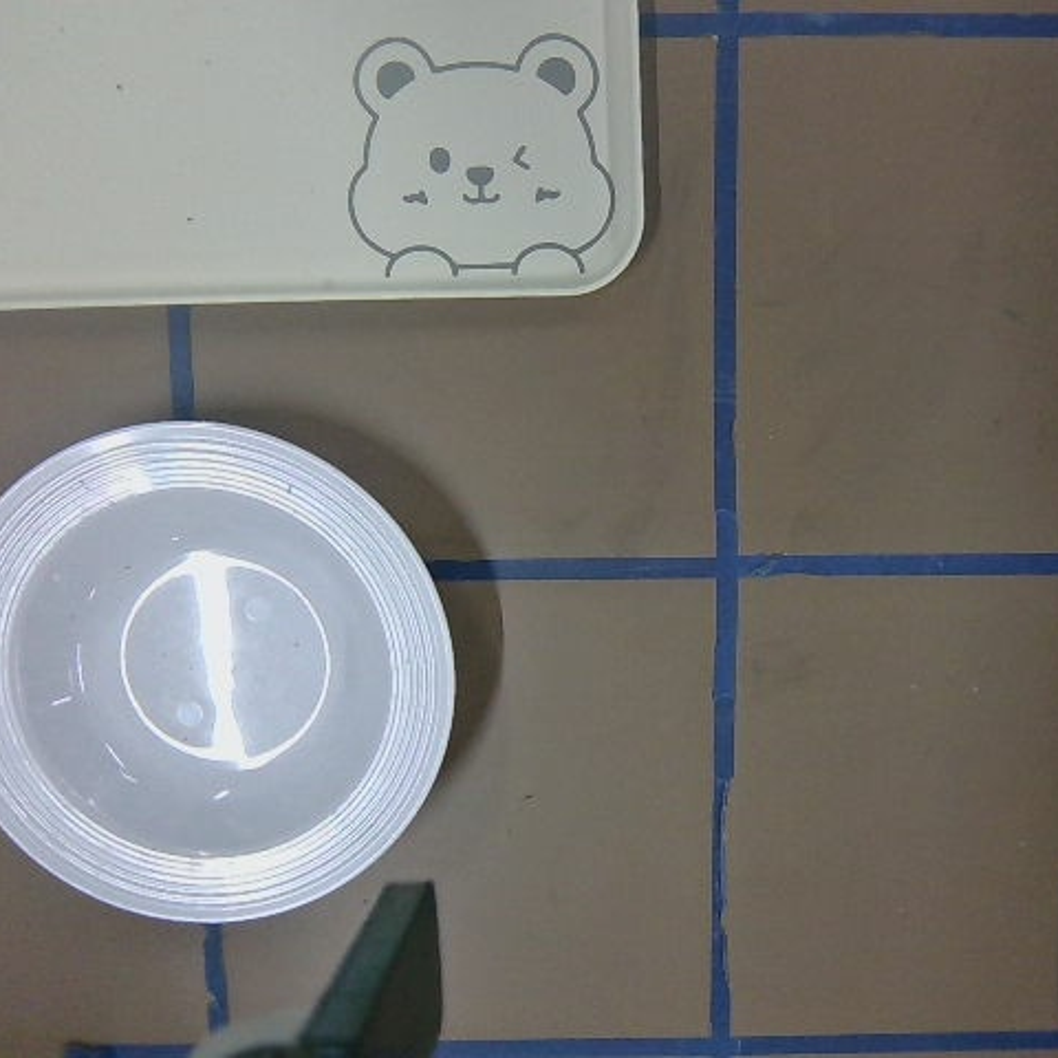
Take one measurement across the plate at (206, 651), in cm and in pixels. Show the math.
Actual size ≈ 22.3 cm
Edge pixels: (206, 424), (206, 920)
Size in the image = 920 − 424 = 496 px
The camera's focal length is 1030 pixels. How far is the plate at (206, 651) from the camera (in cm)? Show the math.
Distance from the camera = focal length × actual size ÷ size in the image = 1030 × 22.3 ÷ 496 = 46.3 cm
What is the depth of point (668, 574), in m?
0.47
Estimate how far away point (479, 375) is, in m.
0.46
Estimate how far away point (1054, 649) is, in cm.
48.3
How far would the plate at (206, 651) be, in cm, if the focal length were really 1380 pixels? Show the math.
Distance from the camera = focal length × actual size ÷ size in the image = 1380 × 22.3 ÷ 496 = 62.0 cm
